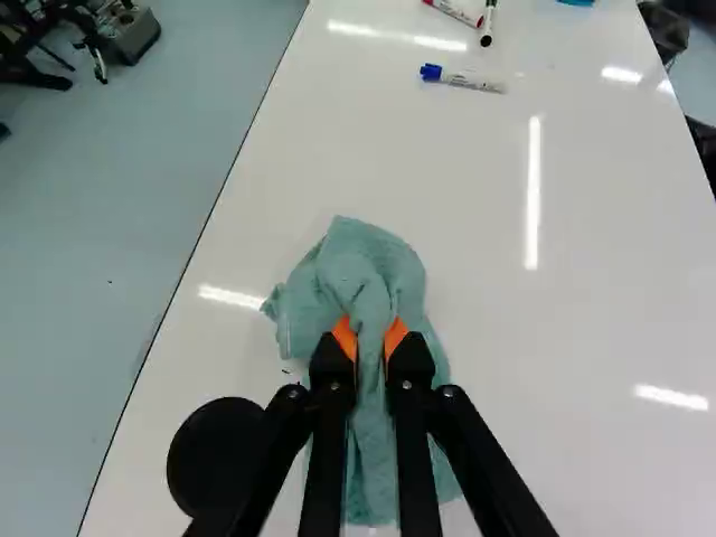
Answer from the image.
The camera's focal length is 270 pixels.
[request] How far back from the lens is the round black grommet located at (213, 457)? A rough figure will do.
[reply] approximately 216 millimetres
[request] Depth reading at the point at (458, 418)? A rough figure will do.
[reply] approximately 110 millimetres
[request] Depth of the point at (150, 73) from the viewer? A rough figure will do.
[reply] approximately 1496 millimetres
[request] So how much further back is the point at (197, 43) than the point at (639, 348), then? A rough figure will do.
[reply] approximately 1338 millimetres
